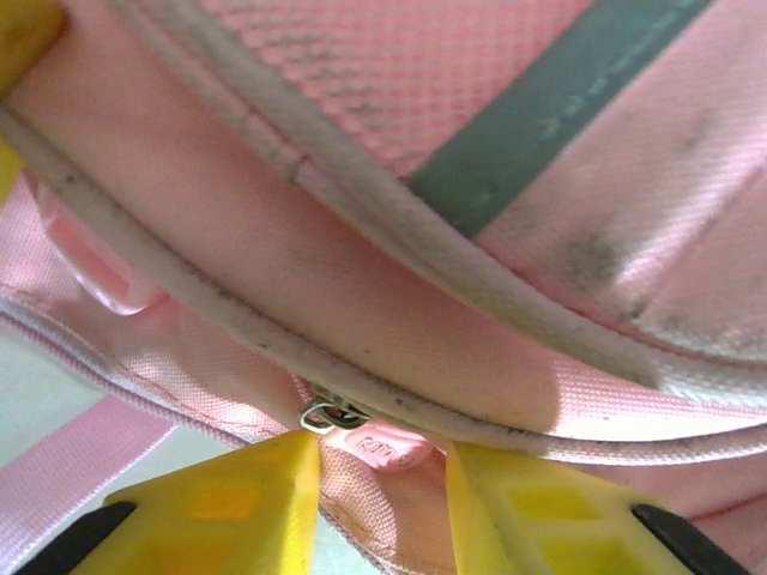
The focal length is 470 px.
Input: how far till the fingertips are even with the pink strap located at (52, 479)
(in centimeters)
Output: around 3.8 centimeters
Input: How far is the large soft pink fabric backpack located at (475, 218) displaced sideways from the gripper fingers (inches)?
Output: right: 0.4 inches
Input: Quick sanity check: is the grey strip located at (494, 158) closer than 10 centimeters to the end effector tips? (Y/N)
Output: Y
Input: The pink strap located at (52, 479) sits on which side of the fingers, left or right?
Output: left
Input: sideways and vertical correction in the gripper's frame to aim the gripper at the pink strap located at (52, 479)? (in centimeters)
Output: left: 10.9 centimeters and down: 5.2 centimeters
